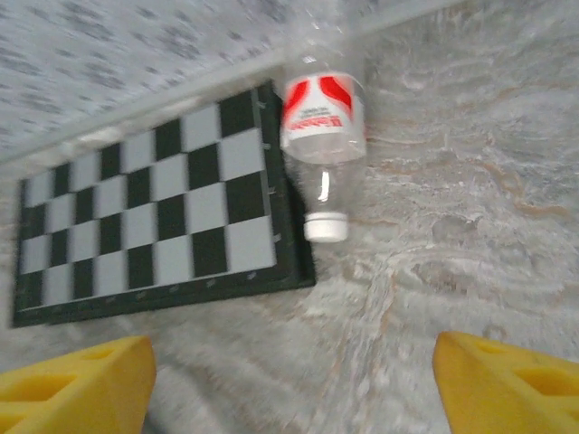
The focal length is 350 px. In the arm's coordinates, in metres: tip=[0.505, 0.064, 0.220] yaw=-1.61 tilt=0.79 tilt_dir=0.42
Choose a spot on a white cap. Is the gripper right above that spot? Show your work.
White cap: pixel (324, 226)
Going straight down, the gripper lands at: (399, 320)
Error right in the image ≈ -0.042 m
Error up in the image ≈ 0.068 m
Image right, in the arm's axes = (cos(yaw), sin(yaw)) = (cos(-1.61), sin(-1.61)) = (-0.039, -0.999)
Image up, in the arm's axes = (-sin(yaw), cos(yaw)) = (0.999, -0.039)
Move = error right × image right + error up × image up = -0.042 × (-0.039, -0.999) + 0.068 × (0.999, -0.039) = (0.070, 0.039) m
Target = tip + move = (0.505, 0.064) + (0.070, 0.039) = (0.575, 0.103) m
Length of the move = √(0.070² + 0.039²) = 0.080 m
Lined up (within 0.02 m)? 0.080 ≥ 0.02, so no
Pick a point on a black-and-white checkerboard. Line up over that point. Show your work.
Black-and-white checkerboard: pixel (177, 214)
Going straight down, the gripper lands at: (399, 320)
Error right in the image ≈ -0.182 m
Error up in the image ≈ 0.095 m
Image right, in the arm's axes = (cos(yaw), sin(yaw)) = (cos(-1.61), sin(-1.61)) = (-0.039, -0.999)
Image up, in the arm's axes = (-sin(yaw), cos(yaw)) = (0.999, -0.039)
Move = error right × image right + error up × image up = -0.182 × (-0.039, -0.999) + 0.095 × (0.999, -0.039) = (0.102, 0.178) m
Target = tip + move = (0.505, 0.064) + (0.102, 0.178) = (0.607, 0.242) m
Length of the move = √(0.102² + 0.178²) = 0.205 m
Lined up before moving (within 0.02 m)? 0.205 ≥ 0.02, so no
